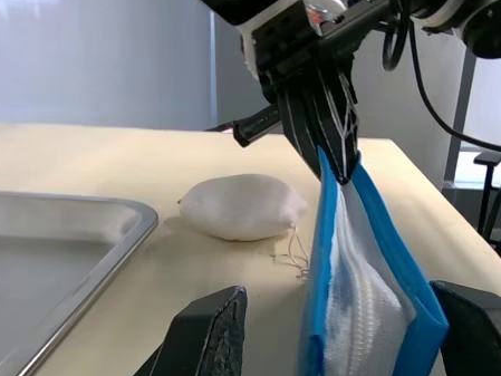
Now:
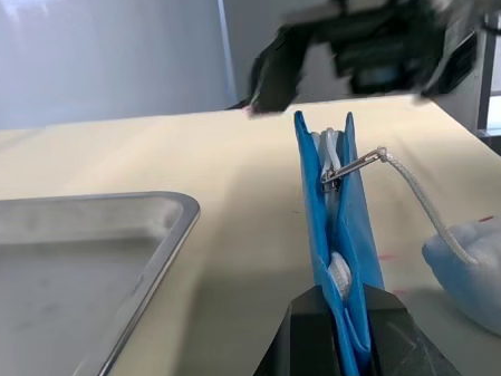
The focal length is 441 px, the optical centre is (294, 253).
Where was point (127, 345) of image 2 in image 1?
[65, 341]
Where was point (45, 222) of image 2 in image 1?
[1, 216]
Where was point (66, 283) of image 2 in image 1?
[13, 277]
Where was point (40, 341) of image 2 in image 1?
out of view
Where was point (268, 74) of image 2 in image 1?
moved
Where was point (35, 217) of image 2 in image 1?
out of view
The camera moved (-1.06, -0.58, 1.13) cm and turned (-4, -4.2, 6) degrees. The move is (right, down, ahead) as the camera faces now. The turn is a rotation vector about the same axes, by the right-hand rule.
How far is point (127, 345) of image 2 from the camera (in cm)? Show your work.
Same point in image 1: (65, 341)
Lens distortion: small
With the camera's turn undone = (65, 341) rotated by (4, 4.2, -6) degrees = (115, 328)
Disparity in y = 328 − 345 = -17 px
Pixels from centre = 328 − 253 = 75 px
Depth = (focal length × move down − pixels from centre × move ahead) ÷ disparity = (441 × (-0.58) − 75 × 1.13) ÷ (-17) = (-255.78 − 84.75) ÷ (-17) = -340.53 ÷ (-17) = 20.0 cm
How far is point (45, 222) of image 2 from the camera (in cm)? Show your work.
Same point in image 1: (1, 216)
Lens distortion: small
With the camera's turn undone = (1, 216) rotated by (4, 4.2, -6) degrees = (40, 215)
Disparity in y = 215 − 222 = -7 px, too small to triangulate
Estimated depth ≈ 32.3 cm
